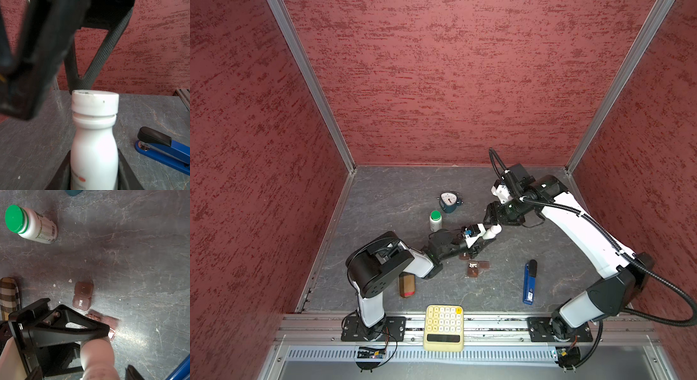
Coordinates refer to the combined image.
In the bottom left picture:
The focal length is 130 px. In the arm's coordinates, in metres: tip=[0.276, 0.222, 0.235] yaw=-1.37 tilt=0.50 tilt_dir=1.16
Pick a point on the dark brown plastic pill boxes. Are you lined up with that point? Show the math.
Dark brown plastic pill boxes: pixel (82, 295)
Going straight down, the gripper lands at: (91, 356)
Gap right in the image: about -0.082 m
Gap up in the image: about 0.017 m
Image right, in the arm's axes = (cos(yaw), sin(yaw)) = (cos(-1.37), sin(-1.37)) = (0.199, -0.980)
Image up, in the arm's axes = (-sin(yaw), cos(yaw)) = (0.980, 0.199)
Move = gap right * image right + gap up * image up = -0.082 * (0.199, -0.980) + 0.017 * (0.980, 0.199) = (0.000, 0.084) m
Goal = tip + move = (0.276, 0.222) + (0.000, 0.084) = (0.276, 0.306) m
Length of the move = sqrt(0.000^2 + 0.084^2) = 0.084 m
Lined up (within 0.02 m)? 0.084 >= 0.02, so no
